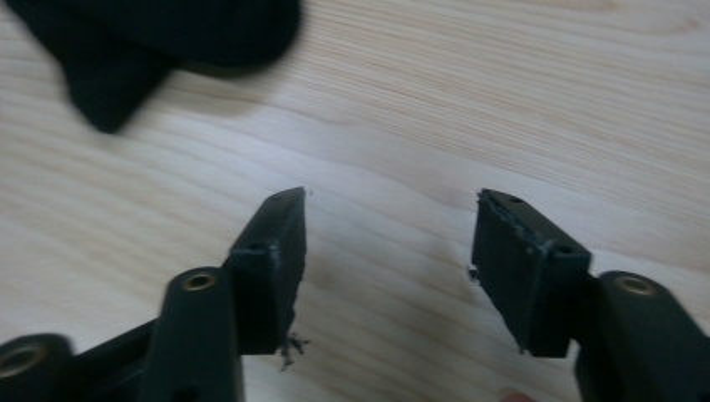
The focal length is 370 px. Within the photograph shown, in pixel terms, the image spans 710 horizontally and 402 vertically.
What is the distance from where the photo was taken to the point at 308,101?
0.457ft

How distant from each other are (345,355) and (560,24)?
15.7 centimetres

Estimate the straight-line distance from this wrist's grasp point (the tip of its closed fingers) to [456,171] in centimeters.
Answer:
3.5

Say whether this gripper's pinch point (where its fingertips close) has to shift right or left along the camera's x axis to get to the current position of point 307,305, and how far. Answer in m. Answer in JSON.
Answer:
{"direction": "left", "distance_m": 0.023}

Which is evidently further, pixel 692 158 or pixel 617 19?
pixel 617 19

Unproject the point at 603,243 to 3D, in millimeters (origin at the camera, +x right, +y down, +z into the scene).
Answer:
(80, 14, 117)

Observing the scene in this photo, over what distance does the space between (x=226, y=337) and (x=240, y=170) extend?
0.08 meters

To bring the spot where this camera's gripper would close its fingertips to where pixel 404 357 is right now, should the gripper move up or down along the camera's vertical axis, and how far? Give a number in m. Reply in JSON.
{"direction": "down", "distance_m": 0.039}

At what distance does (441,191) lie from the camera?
12.4cm

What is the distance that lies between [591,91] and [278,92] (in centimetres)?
12.1

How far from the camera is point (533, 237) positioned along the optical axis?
72mm

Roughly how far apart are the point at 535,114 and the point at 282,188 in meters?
0.10

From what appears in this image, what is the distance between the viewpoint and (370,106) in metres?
0.14

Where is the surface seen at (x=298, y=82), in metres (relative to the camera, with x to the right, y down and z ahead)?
(-0.022, -0.046, 0.143)

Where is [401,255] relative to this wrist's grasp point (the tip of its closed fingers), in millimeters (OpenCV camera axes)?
(6, 11, 4)

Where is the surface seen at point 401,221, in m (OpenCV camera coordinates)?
(0.015, 0.007, 0.121)

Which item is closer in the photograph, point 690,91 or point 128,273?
point 128,273

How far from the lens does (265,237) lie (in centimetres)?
7.3

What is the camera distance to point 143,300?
11.2cm

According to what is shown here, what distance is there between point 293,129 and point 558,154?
9.6cm

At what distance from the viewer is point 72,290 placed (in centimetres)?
11.3

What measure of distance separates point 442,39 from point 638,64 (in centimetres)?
7.8

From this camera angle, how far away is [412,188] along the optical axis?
0.12 meters

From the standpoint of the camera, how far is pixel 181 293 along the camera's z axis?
63mm

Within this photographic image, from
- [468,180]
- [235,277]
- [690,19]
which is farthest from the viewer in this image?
[690,19]

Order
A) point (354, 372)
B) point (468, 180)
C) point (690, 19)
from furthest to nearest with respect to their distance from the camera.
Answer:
point (690, 19) > point (468, 180) > point (354, 372)
